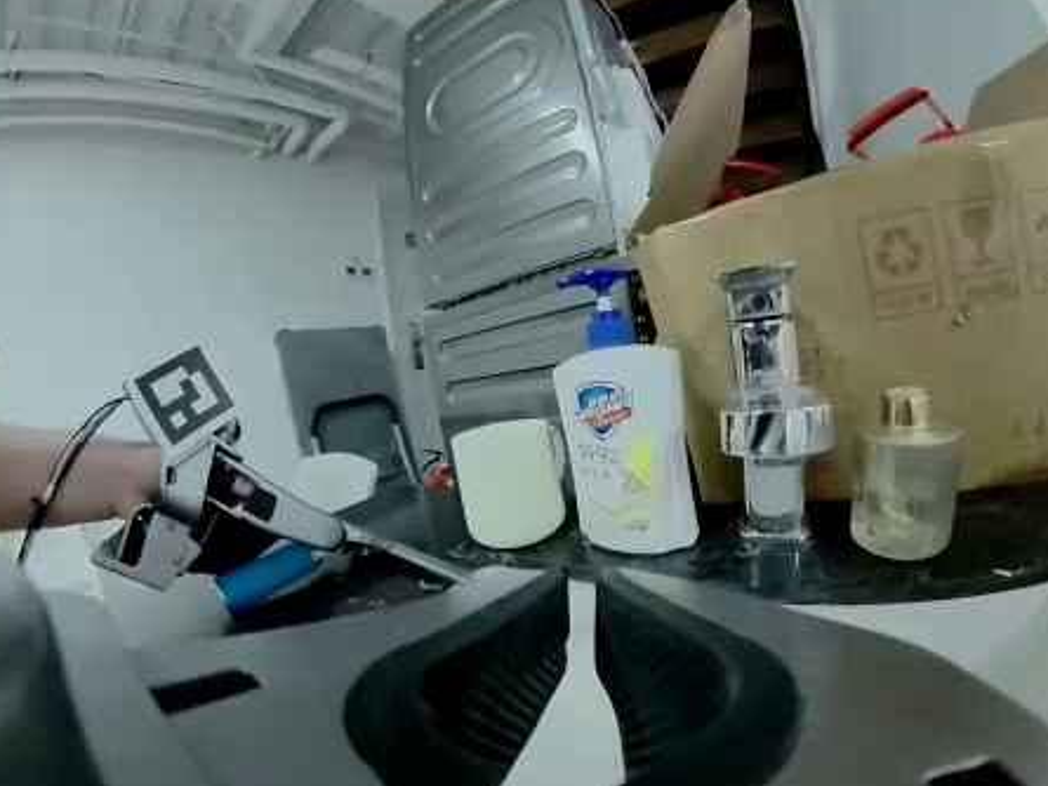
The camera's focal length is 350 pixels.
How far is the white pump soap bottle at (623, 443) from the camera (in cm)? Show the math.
Physical size ≈ 19.9 cm
Edges: (606, 270), (635, 550)
Apparent size = √((635 - 606)² + (550 - 270)²) = 281 px
Depth = focal length × physical size / apparent size = 350 × 19.9 / 281 = 24.8 cm
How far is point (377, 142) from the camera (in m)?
2.13
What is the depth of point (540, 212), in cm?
61.7
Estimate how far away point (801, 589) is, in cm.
17.4
